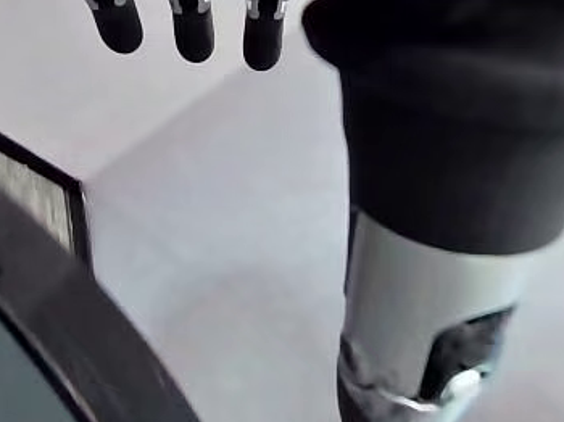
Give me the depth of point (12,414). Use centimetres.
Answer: 6.9 cm
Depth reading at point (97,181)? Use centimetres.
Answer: 115.7 cm
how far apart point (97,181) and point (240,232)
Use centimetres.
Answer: 46.0 cm
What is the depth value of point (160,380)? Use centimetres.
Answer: 7.3 cm
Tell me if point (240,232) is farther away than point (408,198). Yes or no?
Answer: yes
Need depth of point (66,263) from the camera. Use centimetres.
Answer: 6.9 cm
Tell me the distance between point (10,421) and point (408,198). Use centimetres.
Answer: 7.2 cm
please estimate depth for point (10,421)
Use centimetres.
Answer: 7.9 cm
